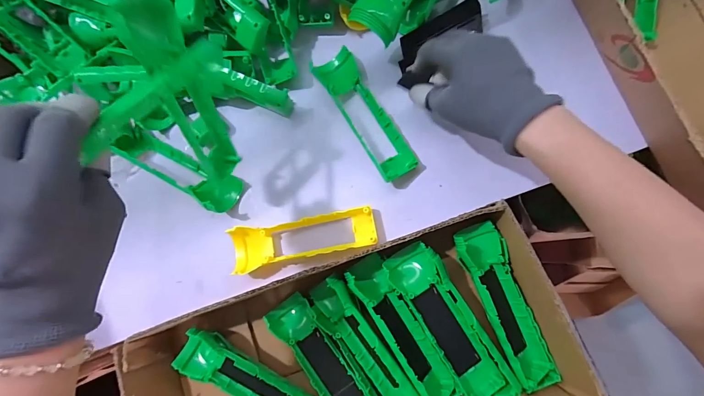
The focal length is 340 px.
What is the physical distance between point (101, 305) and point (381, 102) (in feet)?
1.361

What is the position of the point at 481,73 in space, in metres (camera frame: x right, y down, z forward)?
(0.109, -0.105, 0.286)

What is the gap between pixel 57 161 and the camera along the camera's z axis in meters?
0.180

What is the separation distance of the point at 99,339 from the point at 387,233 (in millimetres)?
370

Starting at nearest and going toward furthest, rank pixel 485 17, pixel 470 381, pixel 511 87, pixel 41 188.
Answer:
pixel 41 188, pixel 511 87, pixel 470 381, pixel 485 17

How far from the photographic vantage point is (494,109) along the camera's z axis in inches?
10.71

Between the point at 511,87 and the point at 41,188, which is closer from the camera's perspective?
the point at 41,188

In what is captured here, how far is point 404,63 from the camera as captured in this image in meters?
0.373

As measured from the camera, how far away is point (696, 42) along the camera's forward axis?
345mm

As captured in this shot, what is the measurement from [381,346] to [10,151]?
12.64 inches

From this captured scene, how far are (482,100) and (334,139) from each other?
0.176m

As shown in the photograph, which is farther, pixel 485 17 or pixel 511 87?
pixel 485 17

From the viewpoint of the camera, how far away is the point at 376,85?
39.5cm

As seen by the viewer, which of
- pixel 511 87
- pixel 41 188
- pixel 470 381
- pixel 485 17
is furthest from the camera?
pixel 485 17

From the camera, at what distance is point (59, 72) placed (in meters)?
0.375

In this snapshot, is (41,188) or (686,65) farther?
(686,65)

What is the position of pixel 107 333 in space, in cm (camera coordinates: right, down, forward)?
(-29.8, 16.5, 41.4)

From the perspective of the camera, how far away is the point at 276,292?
0.414 m

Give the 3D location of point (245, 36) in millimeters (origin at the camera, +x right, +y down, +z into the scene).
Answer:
(-115, -175, 368)

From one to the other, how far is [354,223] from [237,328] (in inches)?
7.52

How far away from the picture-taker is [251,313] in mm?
412

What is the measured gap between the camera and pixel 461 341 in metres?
0.354

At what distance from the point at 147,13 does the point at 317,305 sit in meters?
0.311
